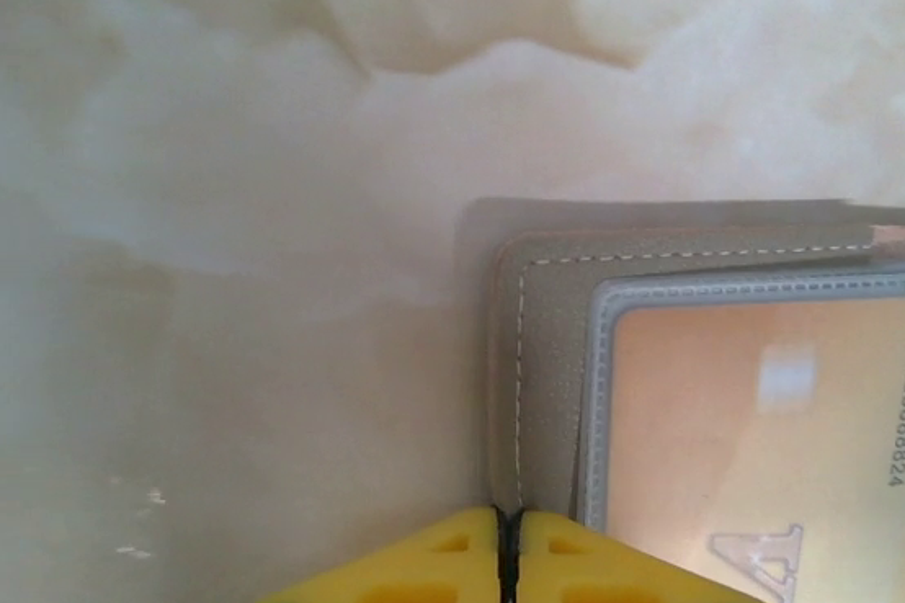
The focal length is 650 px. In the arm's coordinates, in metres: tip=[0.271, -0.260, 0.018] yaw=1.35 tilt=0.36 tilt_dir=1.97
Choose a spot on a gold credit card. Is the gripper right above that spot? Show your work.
Gold credit card: at (775, 427)
Where the gripper would land: (503, 530)
Gap right in the image ≈ 0.045 m
Gap up in the image ≈ 0.012 m
Image right, in the arm's axes = (cos(yaw), sin(yaw)) = (cos(1.35), sin(1.35)) = (0.219, 0.976)
Image up, in the arm's axes = (-sin(yaw), cos(yaw)) = (-0.976, 0.219)
Move = gap right × image right + gap up × image up = 0.045 × (0.219, 0.976) + 0.012 × (-0.976, 0.219) = (-0.002, 0.047) m
Target = tip + move = (0.271, -0.260) + (-0.002, 0.047) = (0.269, -0.213) m
Distance to move = √((-0.002)² + 0.047²) = 0.047 m
Lined up (within 0.02 m)? 0.047 ≥ 0.02, so no
